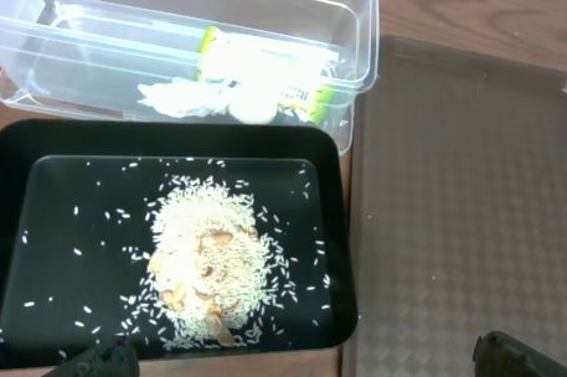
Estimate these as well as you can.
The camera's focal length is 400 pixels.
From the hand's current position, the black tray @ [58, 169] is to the left.
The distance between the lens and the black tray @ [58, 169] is 34.3 cm.
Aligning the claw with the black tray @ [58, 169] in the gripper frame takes 21.0 cm to the left and 4.5 cm down.
